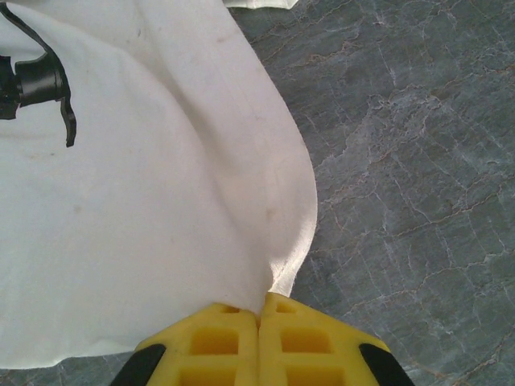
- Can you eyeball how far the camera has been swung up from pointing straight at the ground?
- 9 degrees
